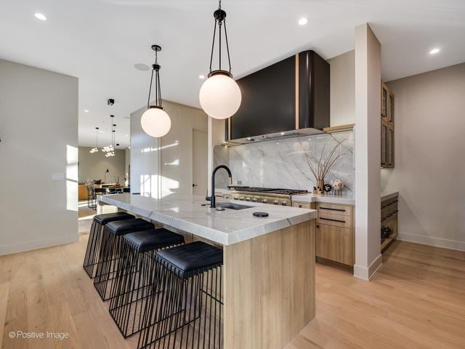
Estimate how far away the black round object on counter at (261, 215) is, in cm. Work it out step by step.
Endpoints: (252, 214), (268, 214)
Actual span: about 10.8 cm
Span in pixels = 268 - 252 = 16 px
Focal length: about 220 px
Distance from the camera = focal length * actual span / span in pixels = 220 * 10.8 / 16 = 148.5 cm
